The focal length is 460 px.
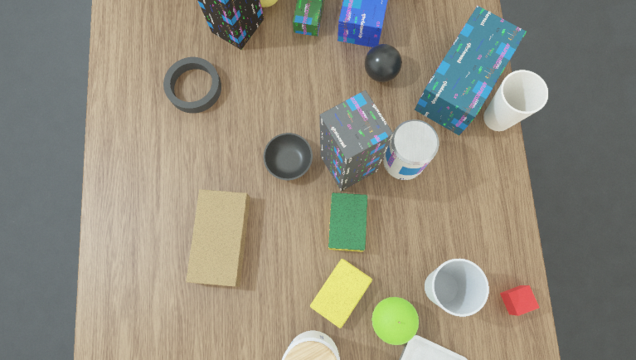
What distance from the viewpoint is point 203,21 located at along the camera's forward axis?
0.90 metres

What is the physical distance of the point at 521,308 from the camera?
0.73 meters

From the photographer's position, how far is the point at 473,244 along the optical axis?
31.15 inches

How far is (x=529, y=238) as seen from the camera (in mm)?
792

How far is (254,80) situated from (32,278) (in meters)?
1.20

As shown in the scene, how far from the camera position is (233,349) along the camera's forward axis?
75.7 cm

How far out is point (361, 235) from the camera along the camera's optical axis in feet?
2.50

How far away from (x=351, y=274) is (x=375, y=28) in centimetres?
42.4

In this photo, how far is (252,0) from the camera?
31.90 inches

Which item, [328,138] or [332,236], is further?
[332,236]

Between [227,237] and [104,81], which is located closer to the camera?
[227,237]

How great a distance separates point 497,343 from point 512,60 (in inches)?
49.81

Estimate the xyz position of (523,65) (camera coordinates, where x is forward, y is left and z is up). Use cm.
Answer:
(170.9, -75.3, 42.0)

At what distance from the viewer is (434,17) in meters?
0.89

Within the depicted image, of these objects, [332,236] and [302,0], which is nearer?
[332,236]

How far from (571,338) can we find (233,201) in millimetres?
1283

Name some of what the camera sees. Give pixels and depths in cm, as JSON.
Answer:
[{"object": "box", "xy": [353, 139], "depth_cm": 62.1}, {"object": "ball", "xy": [383, 63], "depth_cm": 80.1}, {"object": "sponge", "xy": [341, 293], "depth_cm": 74.9}]

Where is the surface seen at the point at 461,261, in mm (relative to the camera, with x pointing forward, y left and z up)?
(683, -211, -120)
